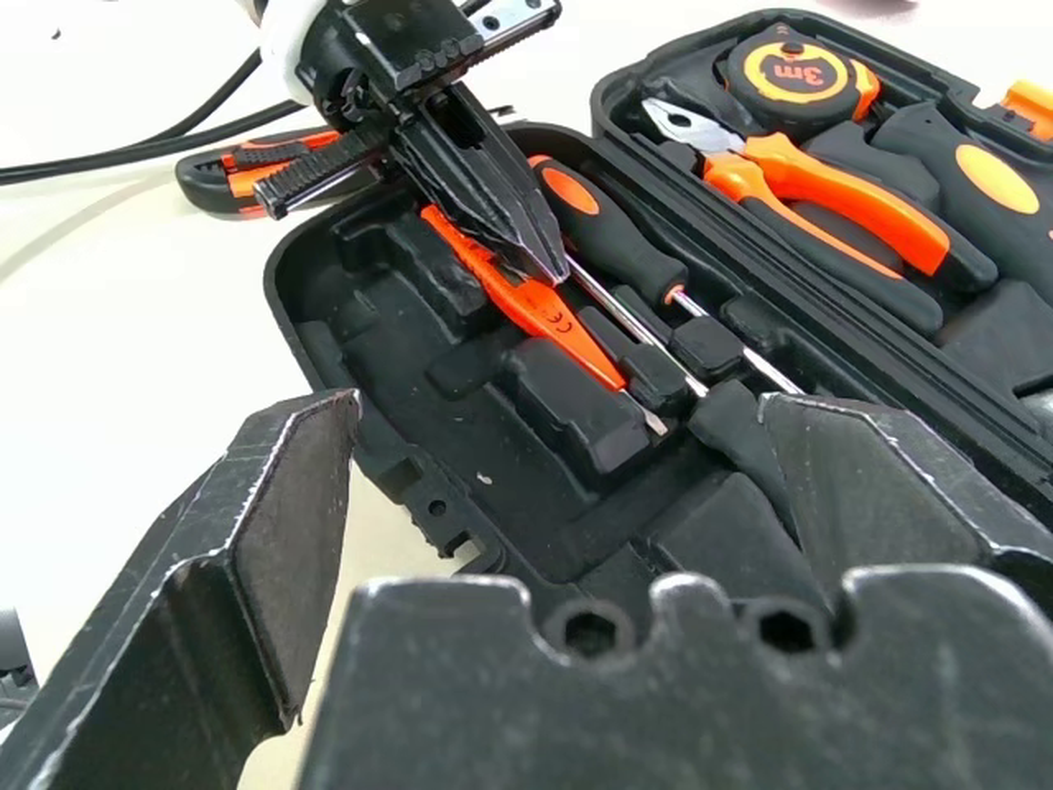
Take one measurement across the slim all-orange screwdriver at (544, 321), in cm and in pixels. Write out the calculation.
Actual size ≈ 1.7 cm
Opposite edges: (533, 336), (562, 298)
Apparent size = √((562 - 533)² + (336 - 298)²) = 48 px
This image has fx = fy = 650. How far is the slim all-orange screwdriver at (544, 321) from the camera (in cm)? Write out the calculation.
Depth = focal length · actual size / apparent size = 650 · 1.7 / 48 = 23.0 cm
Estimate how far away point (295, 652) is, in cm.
6.9
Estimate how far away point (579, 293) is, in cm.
22.9
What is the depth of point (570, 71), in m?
0.32
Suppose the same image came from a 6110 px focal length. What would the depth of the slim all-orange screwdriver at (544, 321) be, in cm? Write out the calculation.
Depth = focal length · actual size / apparent size = 6110 · 1.7 / 48 = 216.4 cm
